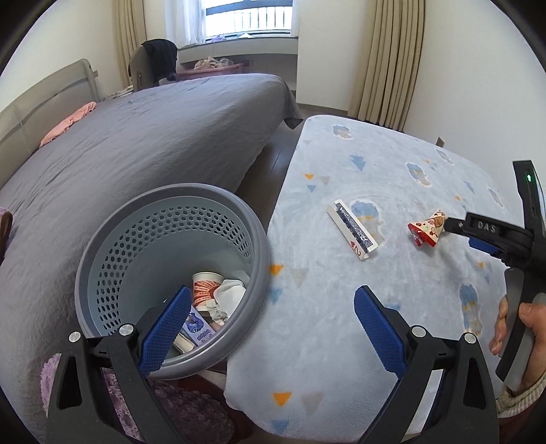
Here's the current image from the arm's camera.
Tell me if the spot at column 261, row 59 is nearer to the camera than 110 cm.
nope
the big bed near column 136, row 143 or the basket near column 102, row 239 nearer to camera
basket
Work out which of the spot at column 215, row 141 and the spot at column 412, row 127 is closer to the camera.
spot at column 215, row 141
